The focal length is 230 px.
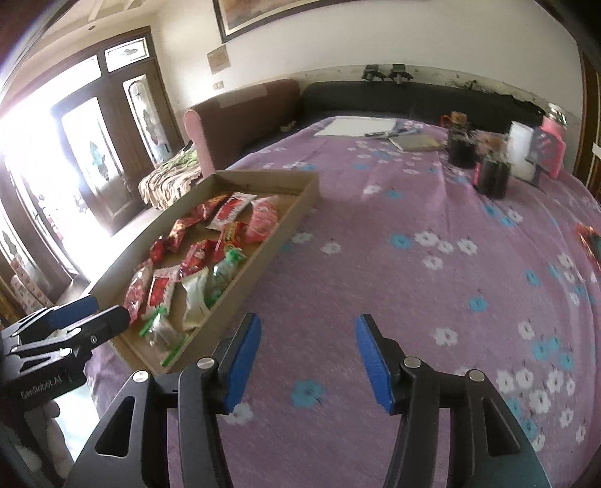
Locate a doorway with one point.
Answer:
(56,158)

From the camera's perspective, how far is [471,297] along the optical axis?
0.167 meters

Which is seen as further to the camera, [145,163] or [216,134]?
[145,163]

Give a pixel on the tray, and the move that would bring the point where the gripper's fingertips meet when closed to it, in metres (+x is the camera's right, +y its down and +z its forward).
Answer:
(259, 263), offset (-0.044, -0.033, 0.079)

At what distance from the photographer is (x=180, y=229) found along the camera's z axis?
0.896 ft

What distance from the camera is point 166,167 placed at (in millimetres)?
2003

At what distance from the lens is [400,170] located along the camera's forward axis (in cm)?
33.6

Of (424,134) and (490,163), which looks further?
(424,134)

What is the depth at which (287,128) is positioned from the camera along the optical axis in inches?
57.39

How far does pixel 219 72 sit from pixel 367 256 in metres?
2.679

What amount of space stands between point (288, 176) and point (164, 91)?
3399mm

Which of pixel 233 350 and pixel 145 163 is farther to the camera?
pixel 145 163

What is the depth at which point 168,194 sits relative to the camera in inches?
69.35

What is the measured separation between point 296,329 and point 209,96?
2909 mm

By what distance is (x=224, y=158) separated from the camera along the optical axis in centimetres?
129.0

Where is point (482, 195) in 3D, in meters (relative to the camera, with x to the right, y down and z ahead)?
(0.259, -0.094, 0.258)

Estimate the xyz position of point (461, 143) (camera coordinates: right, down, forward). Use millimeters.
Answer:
(276, -204, 305)

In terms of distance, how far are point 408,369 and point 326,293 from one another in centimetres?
13.1

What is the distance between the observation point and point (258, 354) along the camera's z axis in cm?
16.8
